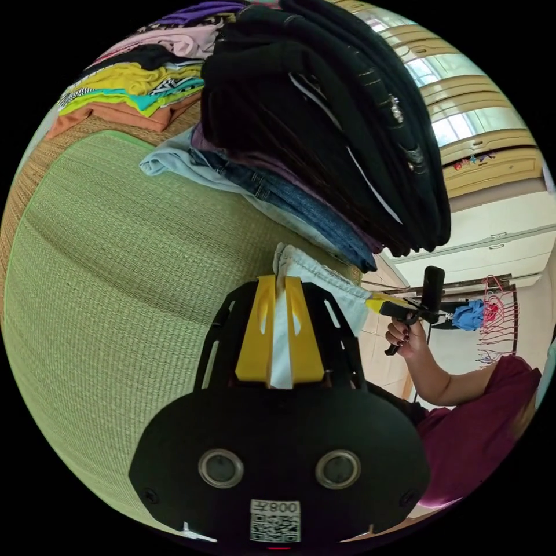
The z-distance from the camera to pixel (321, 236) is 0.37 m.
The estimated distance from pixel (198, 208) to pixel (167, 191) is 0.07 m.
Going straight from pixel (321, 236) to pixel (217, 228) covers 0.23 m.
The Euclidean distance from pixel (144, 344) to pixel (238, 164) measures 0.33 m.
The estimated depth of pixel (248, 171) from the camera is 0.24 m.
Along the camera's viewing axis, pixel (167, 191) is 0.23 m out.
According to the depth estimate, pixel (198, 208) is 0.26 m from the camera.
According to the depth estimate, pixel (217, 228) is 0.27 m from the camera.
